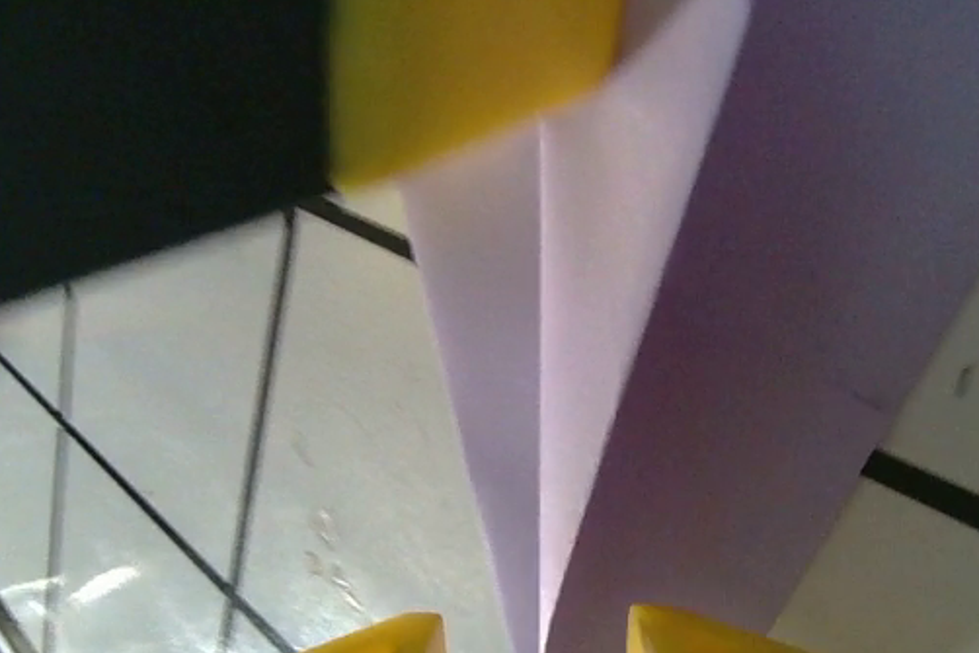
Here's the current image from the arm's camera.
> can u tell if the tile at (x=367, y=531) is left or right of gripper
left
> how far do the fingers have to go forward to get to the tile at (x=367, y=531)
about 5.6 cm
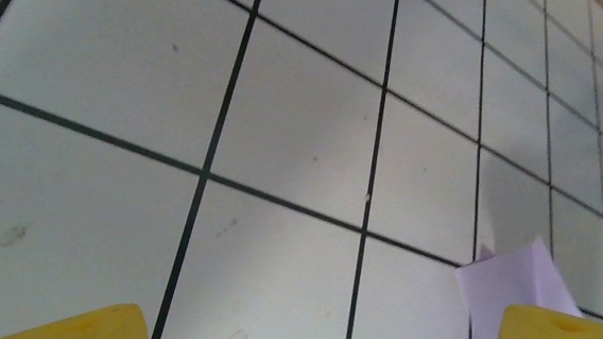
> can u tell if the paper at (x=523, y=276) is left or right of gripper
right
> how far do the fingers have to go forward to get to the paper
about 18.1 cm
